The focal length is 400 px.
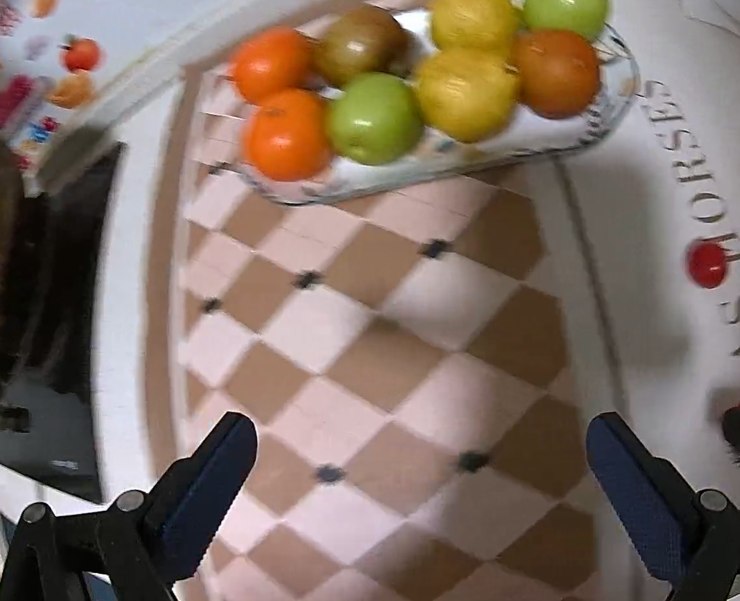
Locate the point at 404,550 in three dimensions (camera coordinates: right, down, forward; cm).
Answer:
(1.5, 14.3, 19.7)

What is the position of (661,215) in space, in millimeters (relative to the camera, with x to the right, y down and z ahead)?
(168, -50, 184)

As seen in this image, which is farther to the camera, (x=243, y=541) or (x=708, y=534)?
(x=243, y=541)

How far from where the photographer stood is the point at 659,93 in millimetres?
196

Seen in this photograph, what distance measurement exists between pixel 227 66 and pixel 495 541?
47.4cm

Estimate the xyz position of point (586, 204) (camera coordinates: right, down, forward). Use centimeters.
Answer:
(12.4, -5.6, 20.3)

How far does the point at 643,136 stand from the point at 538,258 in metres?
0.12

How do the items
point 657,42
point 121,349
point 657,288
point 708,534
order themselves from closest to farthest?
point 708,534
point 657,288
point 657,42
point 121,349

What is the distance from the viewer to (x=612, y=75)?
7.60 inches

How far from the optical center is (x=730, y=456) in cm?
14.0

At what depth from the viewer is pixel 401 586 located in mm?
192

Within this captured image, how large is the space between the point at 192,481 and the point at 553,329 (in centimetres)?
18.3

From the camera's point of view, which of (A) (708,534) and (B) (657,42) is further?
(B) (657,42)

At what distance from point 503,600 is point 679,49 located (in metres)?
0.41

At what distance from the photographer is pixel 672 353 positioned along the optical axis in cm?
16.8

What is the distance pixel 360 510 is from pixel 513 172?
0.727ft

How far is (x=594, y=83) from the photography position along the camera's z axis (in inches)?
6.68

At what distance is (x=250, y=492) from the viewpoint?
239 millimetres

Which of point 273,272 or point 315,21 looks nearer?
point 273,272

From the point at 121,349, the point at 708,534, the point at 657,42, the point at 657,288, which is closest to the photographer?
the point at 708,534

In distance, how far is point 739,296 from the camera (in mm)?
156

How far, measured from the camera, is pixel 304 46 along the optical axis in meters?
0.23

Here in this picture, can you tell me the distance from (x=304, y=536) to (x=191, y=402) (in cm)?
12.7
